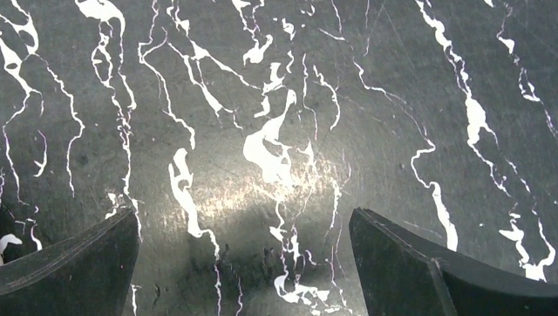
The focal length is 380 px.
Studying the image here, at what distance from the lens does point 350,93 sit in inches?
9.15

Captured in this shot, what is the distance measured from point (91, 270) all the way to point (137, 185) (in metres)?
0.121

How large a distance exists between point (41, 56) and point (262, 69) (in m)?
0.137

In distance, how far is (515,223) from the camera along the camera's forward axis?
22.7cm

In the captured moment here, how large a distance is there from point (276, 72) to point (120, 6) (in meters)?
0.107

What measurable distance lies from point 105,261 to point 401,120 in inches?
7.20

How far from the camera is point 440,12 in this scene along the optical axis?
24.4 centimetres

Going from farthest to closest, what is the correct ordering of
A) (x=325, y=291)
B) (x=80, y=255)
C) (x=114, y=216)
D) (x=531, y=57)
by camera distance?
1. (x=531, y=57)
2. (x=325, y=291)
3. (x=114, y=216)
4. (x=80, y=255)

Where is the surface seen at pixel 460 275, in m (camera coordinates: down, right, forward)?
(0.024, 0.038, 0.080)

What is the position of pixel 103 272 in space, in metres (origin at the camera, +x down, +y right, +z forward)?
(0.034, -0.052, 0.107)

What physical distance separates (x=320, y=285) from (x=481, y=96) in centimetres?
14.9

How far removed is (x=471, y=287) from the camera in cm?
7.2

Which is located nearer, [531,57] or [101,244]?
[101,244]

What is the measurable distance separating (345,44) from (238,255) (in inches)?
5.58

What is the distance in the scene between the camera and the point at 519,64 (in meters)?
0.242

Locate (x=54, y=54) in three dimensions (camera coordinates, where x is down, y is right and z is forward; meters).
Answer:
(-0.064, -0.139, 0.224)

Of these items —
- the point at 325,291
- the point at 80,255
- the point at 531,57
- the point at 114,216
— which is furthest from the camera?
the point at 531,57

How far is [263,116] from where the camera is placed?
0.227 meters

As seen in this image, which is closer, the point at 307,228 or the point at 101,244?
the point at 101,244

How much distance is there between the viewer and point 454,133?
0.233 m

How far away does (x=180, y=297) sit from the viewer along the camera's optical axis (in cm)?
20.7

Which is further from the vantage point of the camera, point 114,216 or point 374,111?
point 374,111

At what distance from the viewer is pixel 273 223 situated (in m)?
0.218
